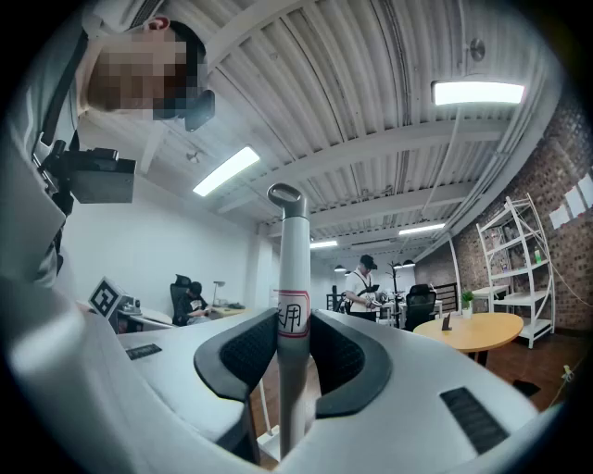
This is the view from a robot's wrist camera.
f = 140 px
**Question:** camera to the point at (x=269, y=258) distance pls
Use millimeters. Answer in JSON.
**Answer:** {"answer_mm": 4313}

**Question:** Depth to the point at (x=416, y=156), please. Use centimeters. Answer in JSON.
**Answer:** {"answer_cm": 175.8}

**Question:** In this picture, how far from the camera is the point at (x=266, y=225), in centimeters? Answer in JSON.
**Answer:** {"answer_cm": 441.4}

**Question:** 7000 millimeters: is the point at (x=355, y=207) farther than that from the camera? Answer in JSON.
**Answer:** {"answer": false}

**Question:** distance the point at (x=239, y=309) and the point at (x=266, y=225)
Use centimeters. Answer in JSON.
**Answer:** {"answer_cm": 265.9}

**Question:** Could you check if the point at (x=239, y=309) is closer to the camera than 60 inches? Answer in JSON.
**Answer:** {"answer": false}

